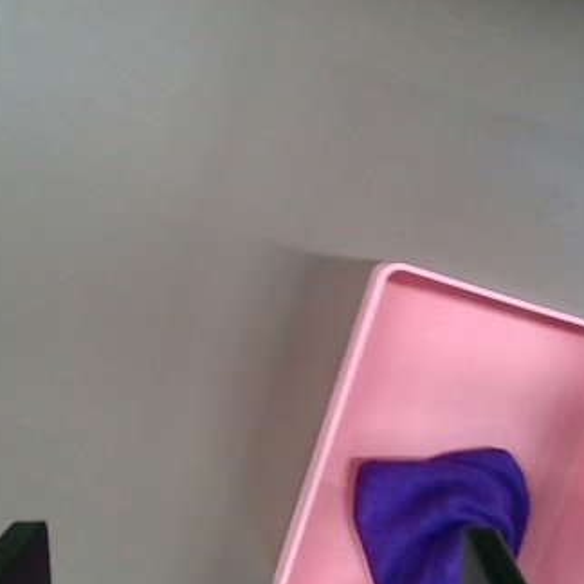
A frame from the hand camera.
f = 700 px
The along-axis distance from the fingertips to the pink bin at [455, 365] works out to 42 cm.
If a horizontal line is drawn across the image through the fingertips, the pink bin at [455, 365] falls above it.
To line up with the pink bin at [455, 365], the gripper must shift right.
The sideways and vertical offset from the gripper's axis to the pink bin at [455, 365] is 14 cm right and 5 cm down.
